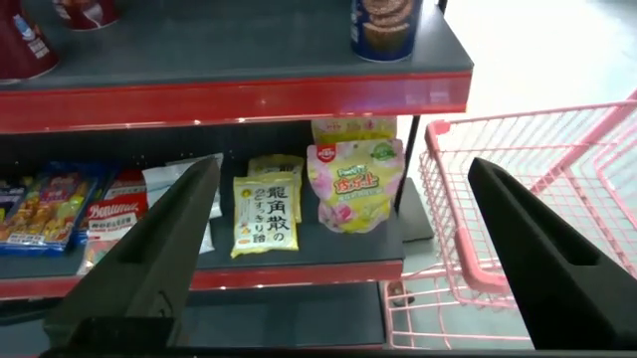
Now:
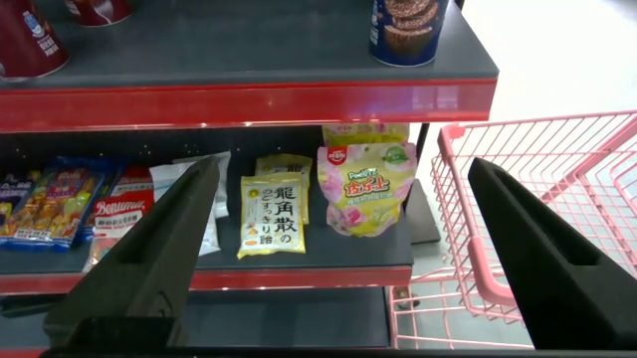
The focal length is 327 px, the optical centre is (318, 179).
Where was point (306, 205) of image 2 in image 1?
[298, 203]
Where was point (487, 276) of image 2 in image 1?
[472, 265]
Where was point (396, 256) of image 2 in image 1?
[388, 251]
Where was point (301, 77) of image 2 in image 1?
[285, 73]
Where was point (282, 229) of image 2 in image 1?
[274, 227]
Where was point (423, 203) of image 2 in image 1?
[416, 202]
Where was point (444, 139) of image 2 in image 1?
[430, 135]
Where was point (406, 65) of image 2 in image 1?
[386, 60]
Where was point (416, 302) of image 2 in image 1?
[411, 299]
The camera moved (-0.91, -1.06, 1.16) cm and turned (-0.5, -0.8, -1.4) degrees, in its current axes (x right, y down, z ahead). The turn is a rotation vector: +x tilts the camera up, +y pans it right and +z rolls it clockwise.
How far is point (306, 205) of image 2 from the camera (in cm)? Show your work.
Match in image 1: (298, 203)
Lens distortion: small
Without the rotation = (298, 203) rotated by (0.5, 0.8, 1.4) degrees = (302, 200)
Parallax in y = 200 - 205 = -5 px, too small to triangulate
Depth by eye ≈ 72.2 cm
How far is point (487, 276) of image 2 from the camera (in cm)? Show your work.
Match in image 1: (472, 265)
Lens distortion: small
Without the rotation = (472, 265) rotated by (0.5, 0.8, 1.4) degrees = (475, 266)
Parallax in x = 475 - 487 = -12 px
Pixels from centre = 475 - 318 = 157 px
Depth = (focal length × move right - pixels from centre × move ahead) / parallax = (327 × (-0.91) - 157 × 1.16) / (-12) = (-297.57 - 182.12) / (-12) = -479.69 / (-12) = 40.0 cm
